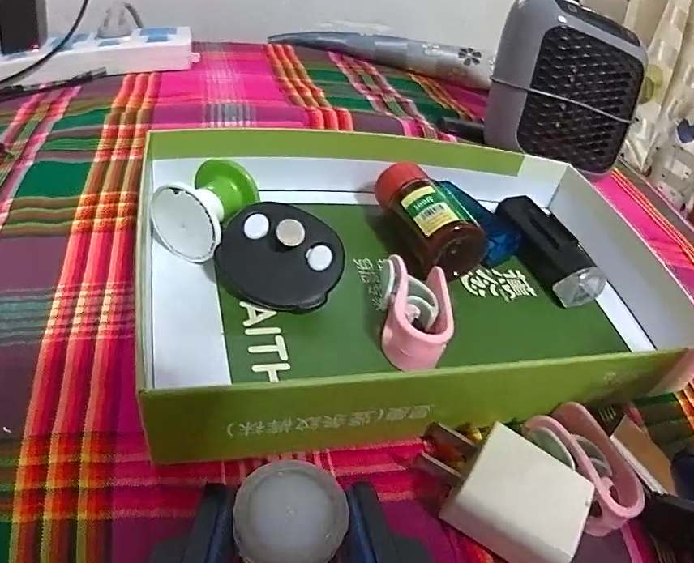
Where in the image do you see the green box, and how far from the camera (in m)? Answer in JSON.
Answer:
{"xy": [390, 417], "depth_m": 0.137}

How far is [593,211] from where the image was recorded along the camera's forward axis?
0.872ft

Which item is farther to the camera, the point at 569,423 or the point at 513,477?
the point at 569,423

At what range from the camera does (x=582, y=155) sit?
330mm

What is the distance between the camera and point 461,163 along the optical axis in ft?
0.86

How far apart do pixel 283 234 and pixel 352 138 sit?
86 mm

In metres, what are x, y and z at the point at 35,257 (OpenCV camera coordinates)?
(-0.129, -0.015, 0.180)

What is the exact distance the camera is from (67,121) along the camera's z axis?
28.1 cm

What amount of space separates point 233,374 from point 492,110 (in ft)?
0.87

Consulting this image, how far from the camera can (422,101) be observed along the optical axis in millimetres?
420

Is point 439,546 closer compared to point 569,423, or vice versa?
point 439,546

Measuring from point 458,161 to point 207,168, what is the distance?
5.27 inches

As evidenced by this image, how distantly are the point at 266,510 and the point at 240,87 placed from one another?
13.37 inches

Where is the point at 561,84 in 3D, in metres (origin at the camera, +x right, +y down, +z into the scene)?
(0.145, -0.136, 0.297)

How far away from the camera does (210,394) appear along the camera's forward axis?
0.11 meters

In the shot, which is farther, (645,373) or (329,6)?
(329,6)

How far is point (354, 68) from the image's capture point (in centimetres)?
46.2

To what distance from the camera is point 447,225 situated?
0.20 metres

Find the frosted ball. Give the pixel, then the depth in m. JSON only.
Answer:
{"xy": [289, 518], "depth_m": 0.102}
